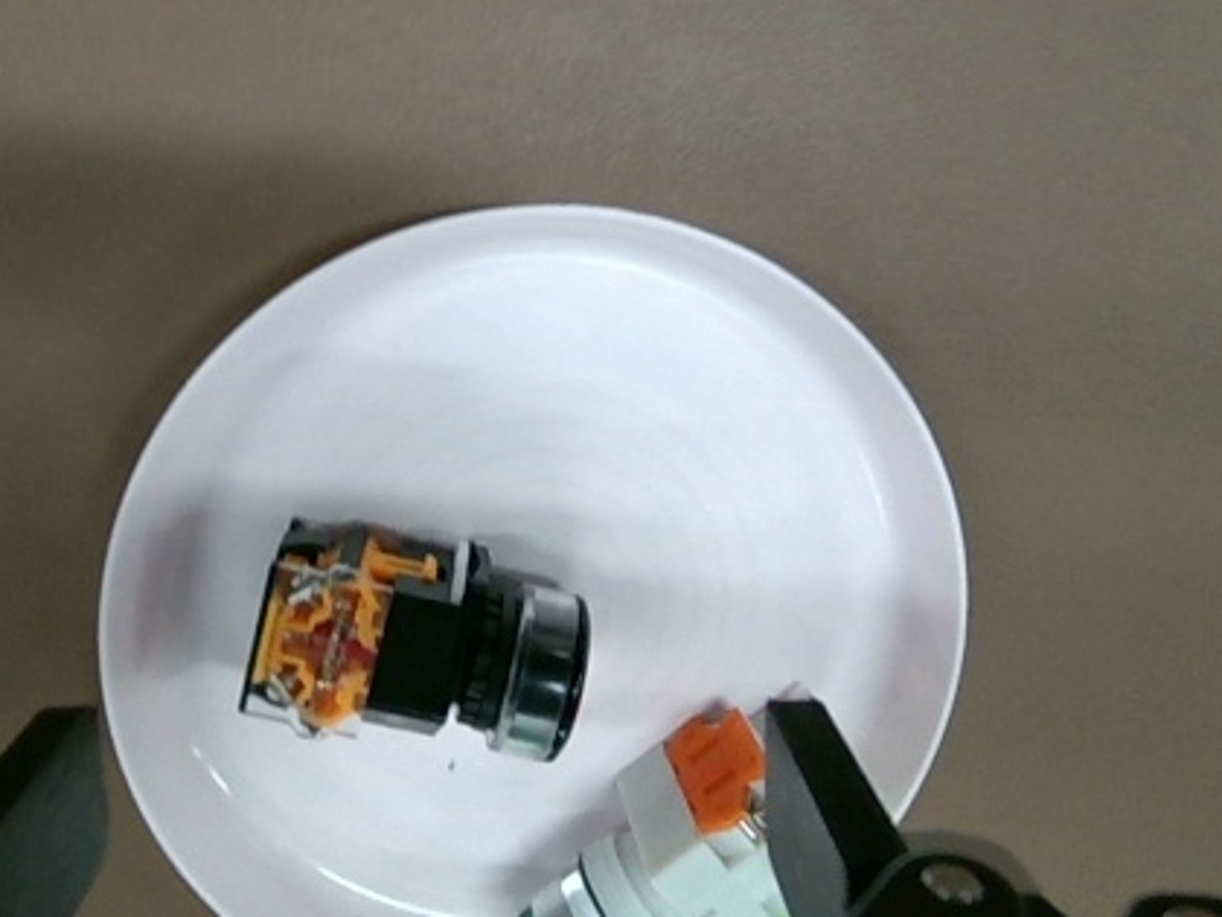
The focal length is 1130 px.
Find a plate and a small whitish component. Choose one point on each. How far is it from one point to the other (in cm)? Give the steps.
Plate: at (600, 394), depth ≈ 24.3 cm
Small whitish component: at (685, 874), depth ≈ 22.9 cm
Gap across the image ≈ 9.9 cm
Depth gap = 24.3 - 22.9 = 1.4 cm
Total distance = sqrt(gap across the image^2 + depth gap^2) = sqrt(9.9^2 + 1.4^2) = 10.0 cm
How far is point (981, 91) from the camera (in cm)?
24.5
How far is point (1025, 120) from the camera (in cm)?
24.7
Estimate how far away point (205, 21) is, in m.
0.227
